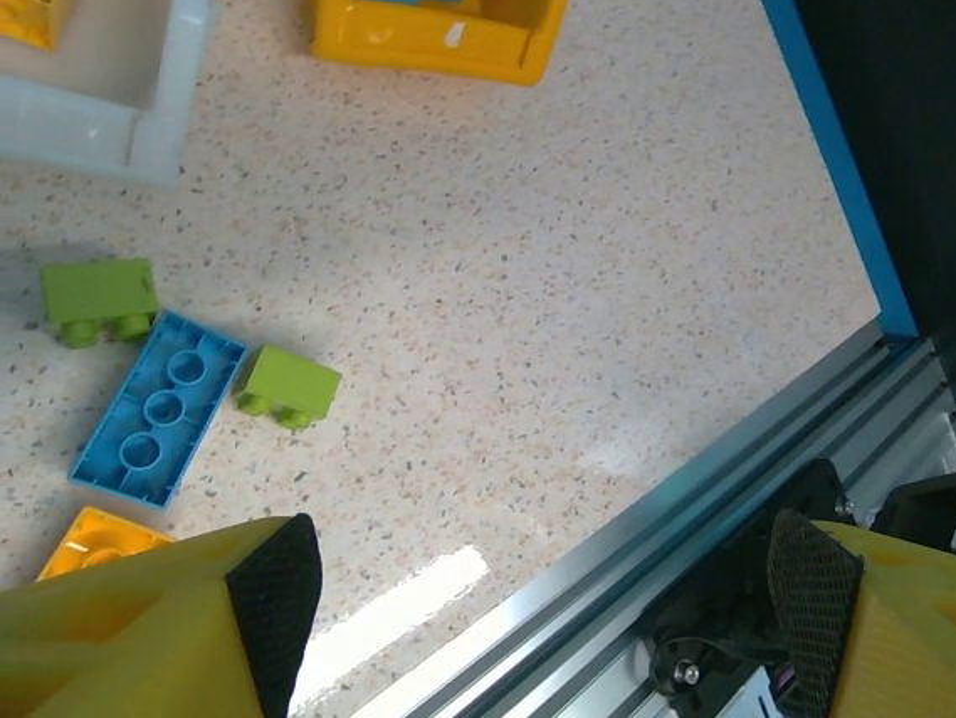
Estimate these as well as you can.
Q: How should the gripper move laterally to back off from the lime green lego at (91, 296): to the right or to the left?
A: Right.
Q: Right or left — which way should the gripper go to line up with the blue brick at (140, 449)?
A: Left.
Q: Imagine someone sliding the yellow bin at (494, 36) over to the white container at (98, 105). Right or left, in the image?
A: Left.
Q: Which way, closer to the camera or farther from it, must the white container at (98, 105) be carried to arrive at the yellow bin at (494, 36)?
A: Farther.
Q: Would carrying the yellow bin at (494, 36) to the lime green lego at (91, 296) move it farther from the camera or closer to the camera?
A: Closer.
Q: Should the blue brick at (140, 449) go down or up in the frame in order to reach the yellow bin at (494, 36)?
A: Up.
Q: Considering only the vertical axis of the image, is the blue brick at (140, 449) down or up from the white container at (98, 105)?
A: Down.
